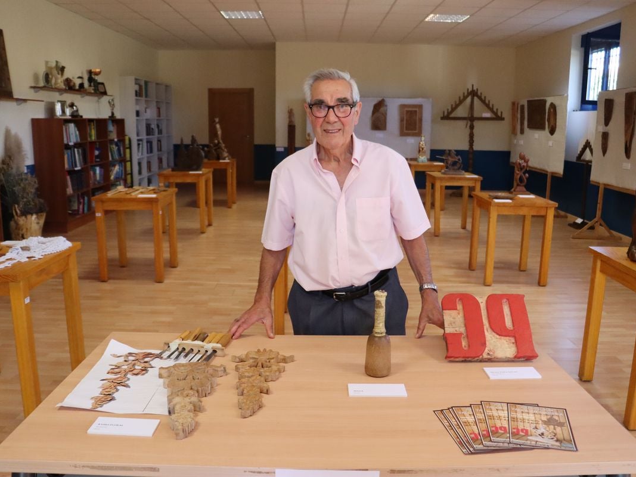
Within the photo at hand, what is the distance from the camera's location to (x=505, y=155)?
42.1 feet

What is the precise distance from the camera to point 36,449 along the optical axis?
1.32 meters

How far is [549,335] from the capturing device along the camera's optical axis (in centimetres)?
422

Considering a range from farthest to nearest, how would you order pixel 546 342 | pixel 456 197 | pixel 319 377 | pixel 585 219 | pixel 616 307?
pixel 456 197
pixel 585 219
pixel 616 307
pixel 546 342
pixel 319 377

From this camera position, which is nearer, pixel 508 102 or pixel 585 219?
pixel 585 219

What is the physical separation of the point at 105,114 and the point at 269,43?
396cm

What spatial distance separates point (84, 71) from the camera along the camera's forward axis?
9600mm

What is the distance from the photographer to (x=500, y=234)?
810 centimetres

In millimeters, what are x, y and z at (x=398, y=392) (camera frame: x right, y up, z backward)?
(221, -423, -1606)

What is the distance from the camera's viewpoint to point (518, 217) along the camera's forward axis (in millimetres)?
9839

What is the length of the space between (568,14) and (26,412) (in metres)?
8.97

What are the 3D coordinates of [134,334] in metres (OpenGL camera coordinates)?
(-0.64, -0.33, -2.03)

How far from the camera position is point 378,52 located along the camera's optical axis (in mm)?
12467

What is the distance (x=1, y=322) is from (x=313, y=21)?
7.42 m

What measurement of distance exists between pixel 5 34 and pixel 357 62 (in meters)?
7.21

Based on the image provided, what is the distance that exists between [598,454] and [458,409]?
1.10 feet

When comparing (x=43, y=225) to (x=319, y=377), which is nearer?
(x=319, y=377)

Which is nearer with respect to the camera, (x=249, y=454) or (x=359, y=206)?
(x=249, y=454)

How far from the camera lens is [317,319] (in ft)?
7.38

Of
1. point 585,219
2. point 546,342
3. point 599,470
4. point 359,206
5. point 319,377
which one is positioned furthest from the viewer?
point 585,219

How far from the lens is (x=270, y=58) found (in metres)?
13.6

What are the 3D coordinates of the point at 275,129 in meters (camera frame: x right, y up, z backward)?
(-1.02, 2.59, -13.87)

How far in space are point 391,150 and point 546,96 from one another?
9.66 metres
